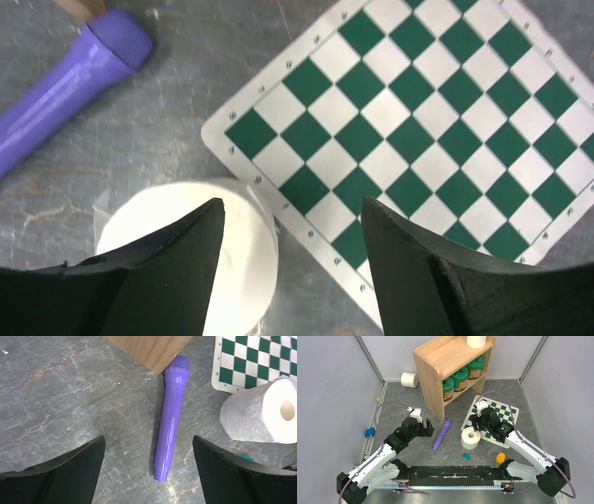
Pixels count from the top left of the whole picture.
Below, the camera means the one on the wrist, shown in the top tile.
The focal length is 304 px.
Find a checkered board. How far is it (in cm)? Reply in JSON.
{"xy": [420, 119], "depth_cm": 30.4}
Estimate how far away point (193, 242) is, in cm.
10.4
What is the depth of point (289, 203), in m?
0.294
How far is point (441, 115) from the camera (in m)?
0.306
